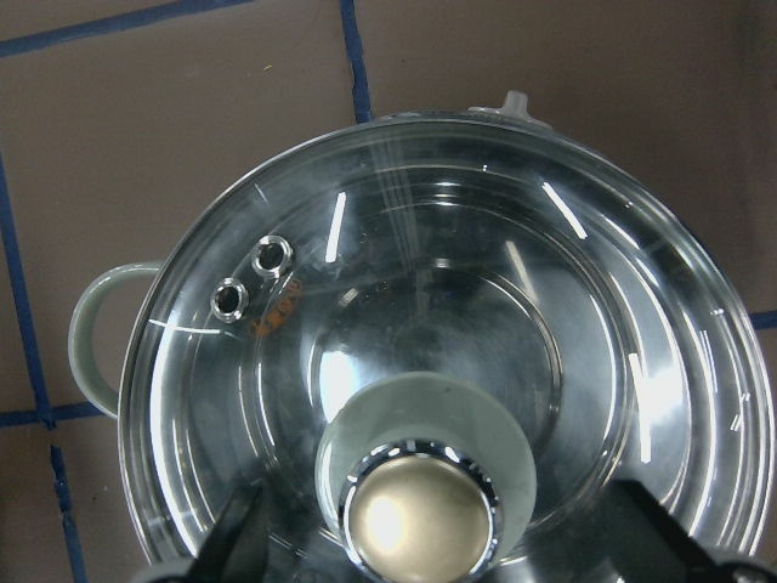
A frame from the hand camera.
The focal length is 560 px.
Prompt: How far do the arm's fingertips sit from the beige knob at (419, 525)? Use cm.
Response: Measured from the fingertips, the beige knob at (419, 525) is 1.3 cm away.

